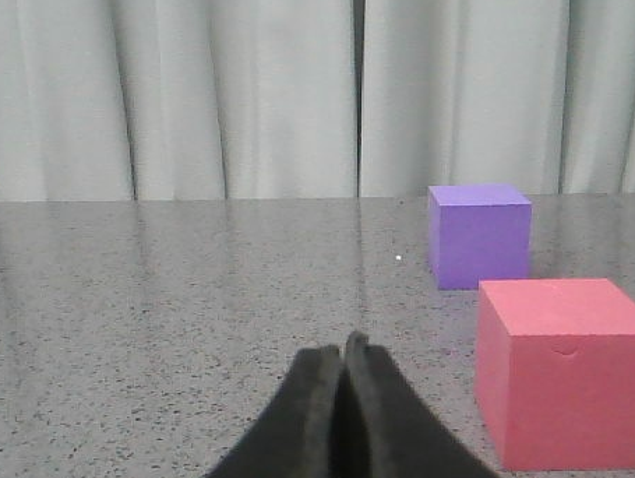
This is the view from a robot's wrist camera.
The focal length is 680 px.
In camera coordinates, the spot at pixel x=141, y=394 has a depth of 348 mm.
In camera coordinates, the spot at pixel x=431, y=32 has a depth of 686 mm.
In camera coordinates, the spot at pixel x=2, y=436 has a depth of 318 mm.
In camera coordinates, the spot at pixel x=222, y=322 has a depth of 430 mm.
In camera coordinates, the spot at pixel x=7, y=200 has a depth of 757 mm.
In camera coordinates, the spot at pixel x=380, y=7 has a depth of 665 mm.
